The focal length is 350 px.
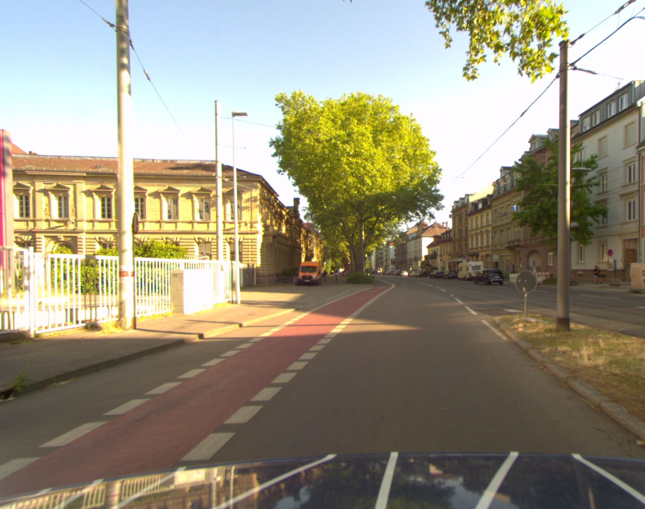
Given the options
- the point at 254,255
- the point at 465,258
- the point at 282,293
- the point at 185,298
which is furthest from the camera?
the point at 465,258

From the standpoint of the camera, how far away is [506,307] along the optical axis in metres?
14.2

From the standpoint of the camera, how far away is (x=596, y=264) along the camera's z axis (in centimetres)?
3020

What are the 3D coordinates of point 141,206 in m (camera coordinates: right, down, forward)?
(-16.96, -4.58, 39.52)

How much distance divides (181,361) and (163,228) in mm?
30386

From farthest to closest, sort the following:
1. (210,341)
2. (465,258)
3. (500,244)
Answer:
1. (465,258)
2. (500,244)
3. (210,341)

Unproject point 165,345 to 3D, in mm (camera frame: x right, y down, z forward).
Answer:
(-3502, 2142, 9048)

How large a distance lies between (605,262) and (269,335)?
112 ft

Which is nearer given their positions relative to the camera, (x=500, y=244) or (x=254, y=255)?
(x=254, y=255)

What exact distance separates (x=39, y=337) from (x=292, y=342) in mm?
5560

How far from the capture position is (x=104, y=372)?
7.13 metres

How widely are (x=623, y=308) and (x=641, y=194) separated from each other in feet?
65.2

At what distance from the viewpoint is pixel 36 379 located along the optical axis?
263 inches

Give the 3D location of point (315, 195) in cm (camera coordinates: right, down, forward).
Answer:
(-35, -640, 4040)

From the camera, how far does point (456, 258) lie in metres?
68.2

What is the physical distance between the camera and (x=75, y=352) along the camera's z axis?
842 cm

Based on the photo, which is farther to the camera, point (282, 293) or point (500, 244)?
point (500, 244)

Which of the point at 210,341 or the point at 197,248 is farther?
the point at 197,248

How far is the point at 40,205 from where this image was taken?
36.7 metres

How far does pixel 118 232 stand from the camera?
36.2m

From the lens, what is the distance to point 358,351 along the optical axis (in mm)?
7316

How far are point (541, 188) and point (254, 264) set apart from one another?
26810 mm

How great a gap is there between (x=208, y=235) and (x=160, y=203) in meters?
4.96
